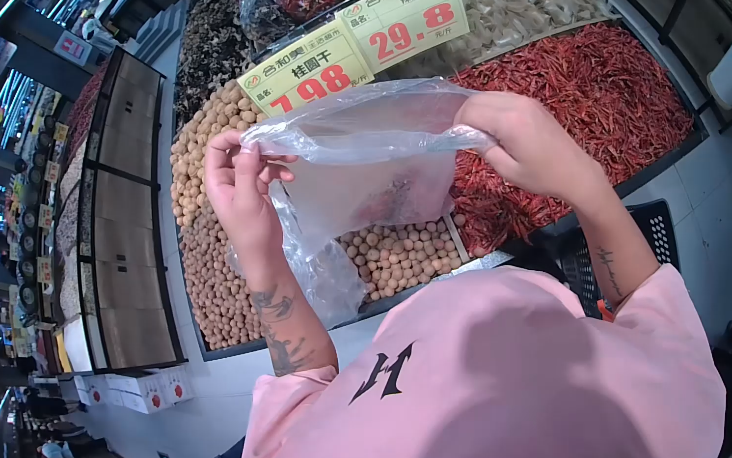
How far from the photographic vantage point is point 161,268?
2.279 metres

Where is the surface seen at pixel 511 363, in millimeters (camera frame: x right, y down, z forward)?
(122, 116, 215)

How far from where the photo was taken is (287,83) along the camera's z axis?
1.565ft

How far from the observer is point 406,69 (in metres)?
0.605

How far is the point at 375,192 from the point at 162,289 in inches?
102.73

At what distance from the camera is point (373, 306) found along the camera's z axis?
0.621 meters

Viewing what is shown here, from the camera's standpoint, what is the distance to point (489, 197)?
1.809 ft

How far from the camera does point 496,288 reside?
0.374 meters

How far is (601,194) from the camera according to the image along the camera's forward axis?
20.9cm

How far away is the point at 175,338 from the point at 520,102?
2771 millimetres

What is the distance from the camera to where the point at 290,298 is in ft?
1.062

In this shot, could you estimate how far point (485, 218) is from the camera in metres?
0.552

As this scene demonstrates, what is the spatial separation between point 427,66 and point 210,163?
1.782ft

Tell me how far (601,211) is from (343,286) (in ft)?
1.547

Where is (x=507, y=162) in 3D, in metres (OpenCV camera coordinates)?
(0.116, -0.053, 0.222)

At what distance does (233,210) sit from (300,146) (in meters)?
0.081

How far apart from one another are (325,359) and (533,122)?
372 millimetres

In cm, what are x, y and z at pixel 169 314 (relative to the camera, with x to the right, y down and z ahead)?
(-170.6, 77.2, 213.4)
